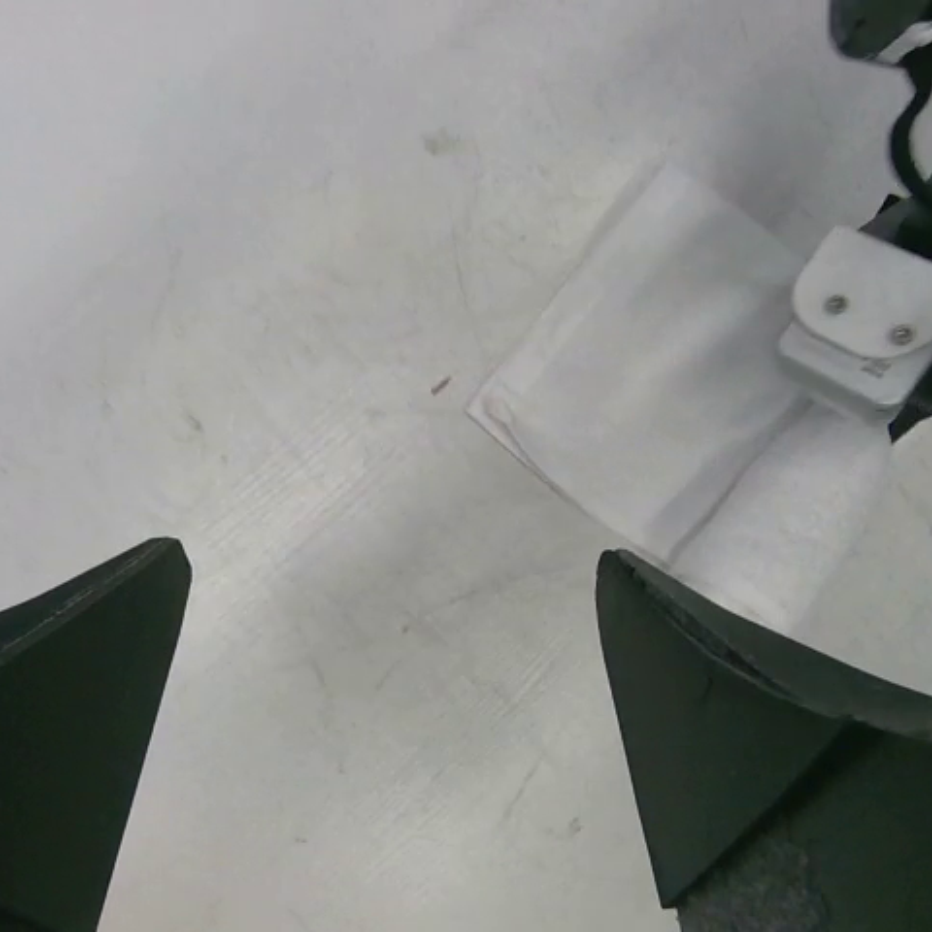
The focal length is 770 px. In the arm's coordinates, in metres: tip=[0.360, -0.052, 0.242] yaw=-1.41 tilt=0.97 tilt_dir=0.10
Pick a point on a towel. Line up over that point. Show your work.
Towel: at (643, 397)
Where the gripper would land: (368, 545)
Offset right in the picture ≈ 0.142 m
Offset up in the picture ≈ 0.078 m
Picture right, in the arm's axes = (cos(yaw), sin(yaw)) = (cos(-1.41), sin(-1.41)) = (0.160, -0.987)
Picture up, in the arm's axes = (-sin(yaw), cos(yaw)) = (0.987, 0.160)
Move = offset right × picture right + offset up × picture up = 0.142 × (0.160, -0.987) + 0.078 × (0.987, 0.160) = (0.100, -0.128) m
Goal = tip + move = (0.360, -0.052) + (0.100, -0.128) = (0.460, -0.180) m
Length of the move = √(0.100² + (-0.128)²) = 0.162 m
Lined up before the move (within 0.02 m)? 0.162 ≥ 0.02, so no
